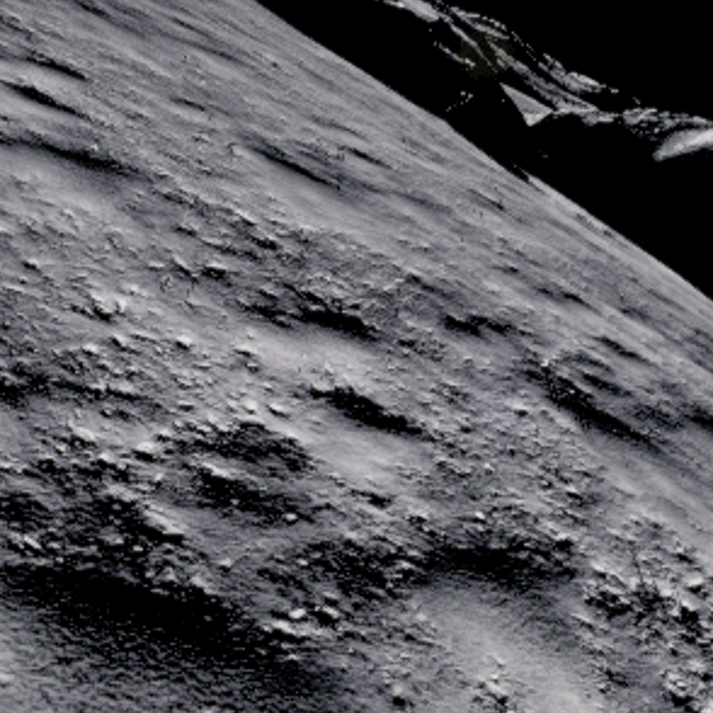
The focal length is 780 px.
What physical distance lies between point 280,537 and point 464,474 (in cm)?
139

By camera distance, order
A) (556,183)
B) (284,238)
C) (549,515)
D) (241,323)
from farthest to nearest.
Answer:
(556,183), (284,238), (241,323), (549,515)

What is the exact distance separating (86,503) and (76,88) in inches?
204

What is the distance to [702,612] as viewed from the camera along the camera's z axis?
4.41 meters

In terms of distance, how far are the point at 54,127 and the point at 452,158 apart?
772 centimetres

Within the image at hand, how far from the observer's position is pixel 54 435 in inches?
138

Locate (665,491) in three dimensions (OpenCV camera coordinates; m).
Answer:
(2.22, 0.94, 5.54)

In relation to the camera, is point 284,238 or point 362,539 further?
point 284,238

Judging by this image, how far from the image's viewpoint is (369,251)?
694 centimetres

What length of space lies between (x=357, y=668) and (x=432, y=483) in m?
1.36

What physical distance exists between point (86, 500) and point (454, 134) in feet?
46.3

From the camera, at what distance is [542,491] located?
4.78m

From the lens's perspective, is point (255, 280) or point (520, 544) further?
point (255, 280)

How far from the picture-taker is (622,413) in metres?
6.44

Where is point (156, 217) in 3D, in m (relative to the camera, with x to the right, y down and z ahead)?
(-1.36, -1.02, 5.65)

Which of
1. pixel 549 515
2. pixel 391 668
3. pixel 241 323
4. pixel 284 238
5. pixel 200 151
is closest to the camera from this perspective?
pixel 391 668

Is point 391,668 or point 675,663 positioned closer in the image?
point 391,668

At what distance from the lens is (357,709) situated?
2.99 m

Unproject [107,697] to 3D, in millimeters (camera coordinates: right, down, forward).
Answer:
(-695, 961, 2704)

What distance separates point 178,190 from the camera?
623 cm

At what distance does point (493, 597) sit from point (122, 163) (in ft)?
14.1

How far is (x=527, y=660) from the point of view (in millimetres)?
3525

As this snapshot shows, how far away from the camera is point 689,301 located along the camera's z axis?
1318 centimetres
